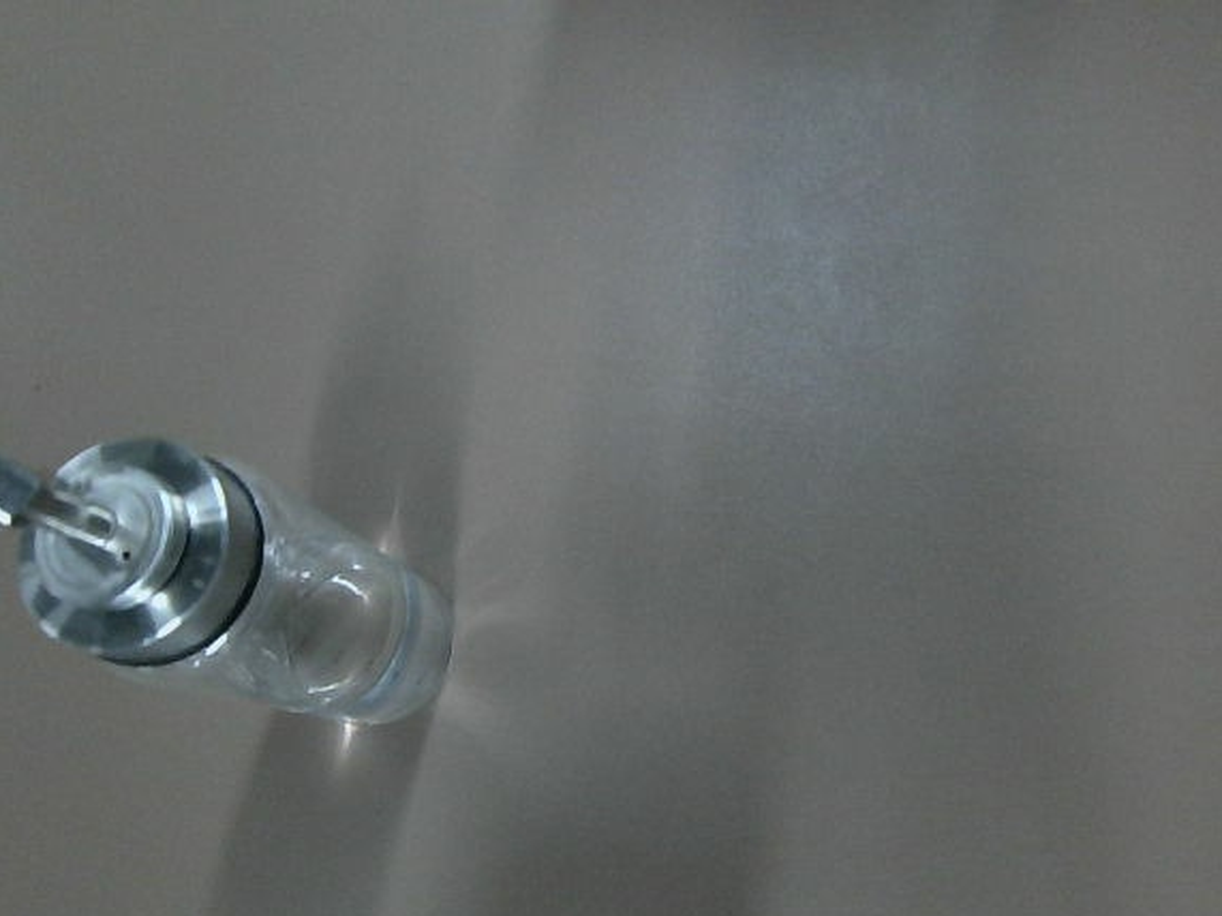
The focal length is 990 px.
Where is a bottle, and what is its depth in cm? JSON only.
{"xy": [167, 561], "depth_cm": 21.8}
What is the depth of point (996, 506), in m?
0.373
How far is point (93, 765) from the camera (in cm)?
38.1
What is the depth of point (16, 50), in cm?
47.0
